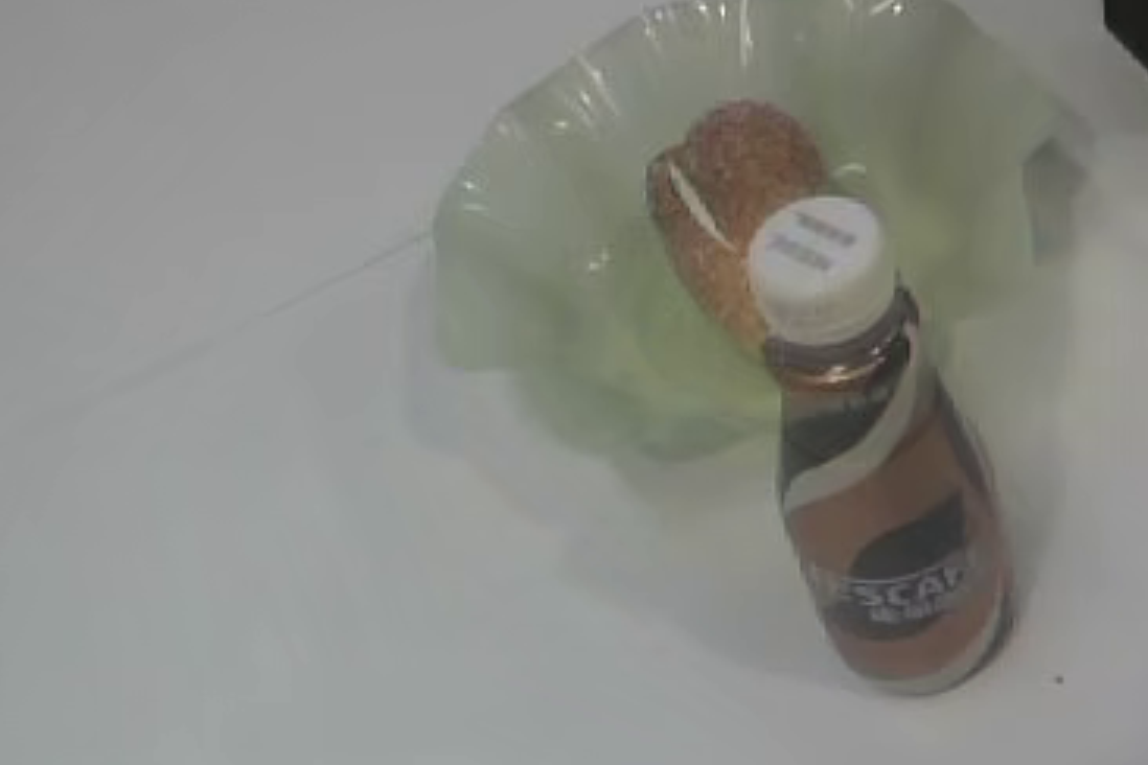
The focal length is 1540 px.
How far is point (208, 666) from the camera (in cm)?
54.8
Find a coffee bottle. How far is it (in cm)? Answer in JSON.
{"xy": [886, 478], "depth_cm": 38.0}
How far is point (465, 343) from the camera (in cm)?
52.5
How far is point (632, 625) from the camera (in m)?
0.505
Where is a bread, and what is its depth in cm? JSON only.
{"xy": [744, 161], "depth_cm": 51.2}
